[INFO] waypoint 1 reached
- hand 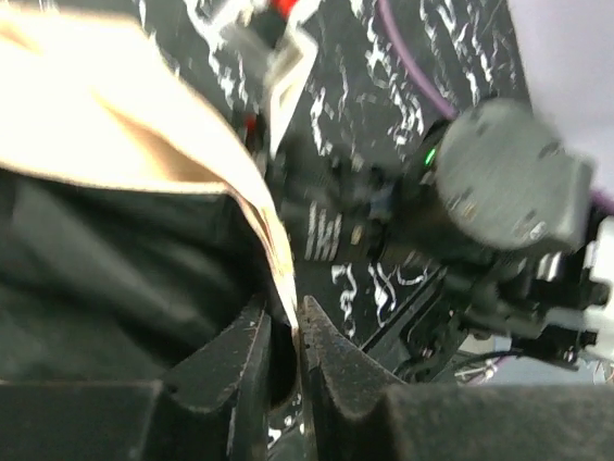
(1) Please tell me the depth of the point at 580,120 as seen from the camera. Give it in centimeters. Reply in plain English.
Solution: Depth: 60.7 cm.
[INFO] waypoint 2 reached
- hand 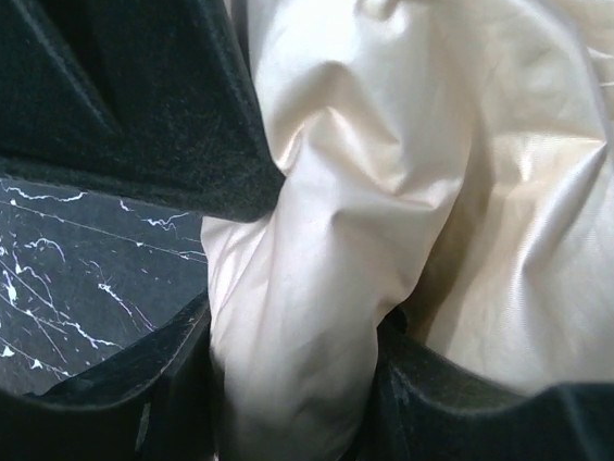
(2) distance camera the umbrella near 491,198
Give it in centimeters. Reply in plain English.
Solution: Approximately 10.5 cm.
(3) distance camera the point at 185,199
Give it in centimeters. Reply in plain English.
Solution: Looks like 8.4 cm.
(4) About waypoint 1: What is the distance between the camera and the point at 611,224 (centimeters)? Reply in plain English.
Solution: 23.9 cm from the camera.
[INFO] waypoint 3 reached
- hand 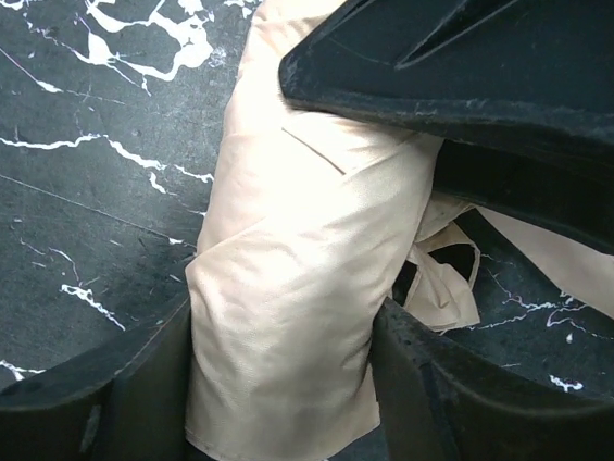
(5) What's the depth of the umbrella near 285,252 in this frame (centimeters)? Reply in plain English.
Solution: Its depth is about 11.3 cm.
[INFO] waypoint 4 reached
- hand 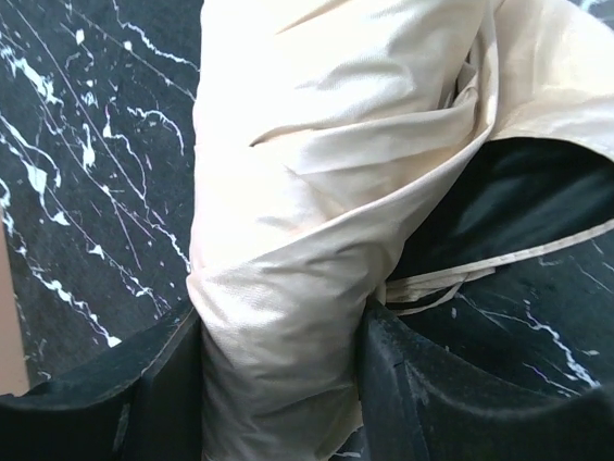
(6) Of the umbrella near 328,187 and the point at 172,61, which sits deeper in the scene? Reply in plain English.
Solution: Probably the point at 172,61.
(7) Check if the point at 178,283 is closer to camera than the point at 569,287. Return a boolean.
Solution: False
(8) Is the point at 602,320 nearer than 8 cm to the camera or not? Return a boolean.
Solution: False
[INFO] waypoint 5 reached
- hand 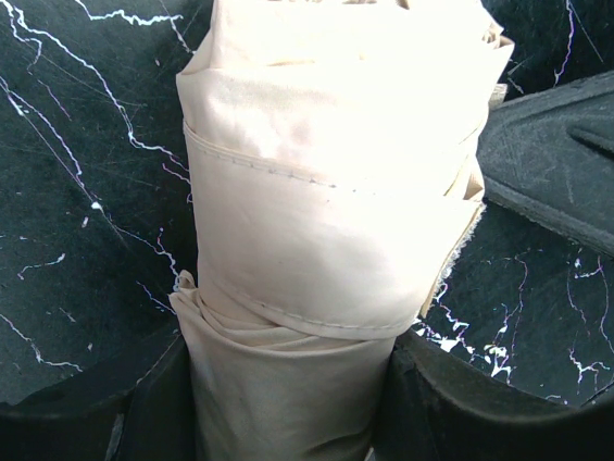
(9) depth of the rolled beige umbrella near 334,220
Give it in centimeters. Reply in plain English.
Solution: Maybe 8.6 cm.
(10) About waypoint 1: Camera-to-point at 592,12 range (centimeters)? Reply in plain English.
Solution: Roughly 53.4 cm from the viewpoint.
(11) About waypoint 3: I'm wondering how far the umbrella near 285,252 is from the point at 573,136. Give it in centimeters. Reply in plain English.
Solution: I get 6.5 cm.
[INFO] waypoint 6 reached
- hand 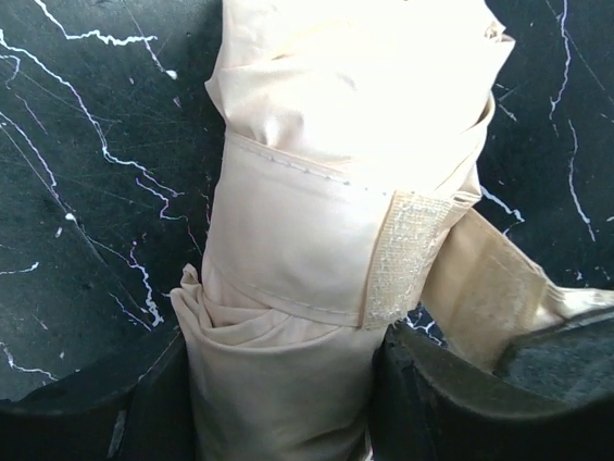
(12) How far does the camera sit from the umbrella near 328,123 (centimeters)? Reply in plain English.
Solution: I'd estimate 8.6 cm.
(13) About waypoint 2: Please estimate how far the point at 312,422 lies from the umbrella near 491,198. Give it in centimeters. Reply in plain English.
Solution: It's about 6.1 cm.
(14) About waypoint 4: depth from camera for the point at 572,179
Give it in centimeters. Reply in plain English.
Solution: About 11.8 cm.
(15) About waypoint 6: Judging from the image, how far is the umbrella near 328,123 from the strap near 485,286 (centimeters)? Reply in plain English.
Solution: Close to 4.8 cm.
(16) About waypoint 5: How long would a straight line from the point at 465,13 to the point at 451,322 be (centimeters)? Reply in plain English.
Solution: 13.4 cm or so.
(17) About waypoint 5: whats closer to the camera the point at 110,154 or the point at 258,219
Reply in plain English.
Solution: That would be the point at 258,219.
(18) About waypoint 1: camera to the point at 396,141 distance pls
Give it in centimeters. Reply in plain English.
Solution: The depth is 43.3 cm.
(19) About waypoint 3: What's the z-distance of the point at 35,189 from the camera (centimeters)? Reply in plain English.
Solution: Somewhere near 14.9 cm.
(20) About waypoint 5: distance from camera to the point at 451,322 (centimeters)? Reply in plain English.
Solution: The depth is 19.6 cm.
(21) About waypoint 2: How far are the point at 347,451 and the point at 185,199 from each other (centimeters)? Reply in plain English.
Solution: My estimate is 6.4 cm.
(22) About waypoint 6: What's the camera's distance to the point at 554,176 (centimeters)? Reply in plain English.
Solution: 17.3 cm.
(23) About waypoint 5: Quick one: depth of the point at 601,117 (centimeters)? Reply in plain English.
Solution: 12.1 cm from the camera.
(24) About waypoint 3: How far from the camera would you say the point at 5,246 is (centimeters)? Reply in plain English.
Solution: 14.8 cm or so.
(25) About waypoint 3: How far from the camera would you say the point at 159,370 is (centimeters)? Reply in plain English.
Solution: 9.7 cm from the camera.
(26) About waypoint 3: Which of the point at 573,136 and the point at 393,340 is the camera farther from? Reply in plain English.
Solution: The point at 393,340 is deeper.
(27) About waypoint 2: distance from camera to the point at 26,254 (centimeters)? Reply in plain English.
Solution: I'd estimate 26.7 cm.
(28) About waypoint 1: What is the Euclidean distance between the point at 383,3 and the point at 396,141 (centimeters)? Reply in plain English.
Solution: approx 12.0 cm
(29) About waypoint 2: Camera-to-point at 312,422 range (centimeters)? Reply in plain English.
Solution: I'd estimate 9.0 cm.
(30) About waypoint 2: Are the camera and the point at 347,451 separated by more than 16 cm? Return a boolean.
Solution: False
